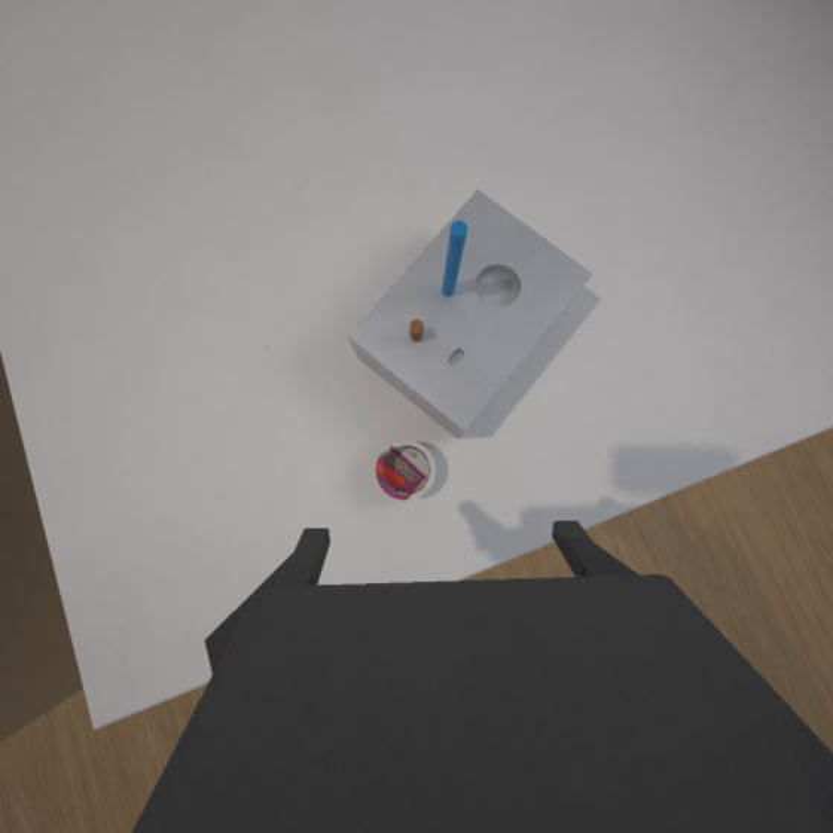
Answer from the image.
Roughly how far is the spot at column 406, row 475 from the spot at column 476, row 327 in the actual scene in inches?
4.3 inches
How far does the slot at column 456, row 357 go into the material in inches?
0.2 inches
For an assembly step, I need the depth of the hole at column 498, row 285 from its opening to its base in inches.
0.3 inches
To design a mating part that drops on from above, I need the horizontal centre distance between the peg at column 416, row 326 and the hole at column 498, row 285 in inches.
2.4 inches
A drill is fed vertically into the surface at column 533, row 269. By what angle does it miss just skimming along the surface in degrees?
90 degrees
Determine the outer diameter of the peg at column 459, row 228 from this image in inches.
0.3 inches
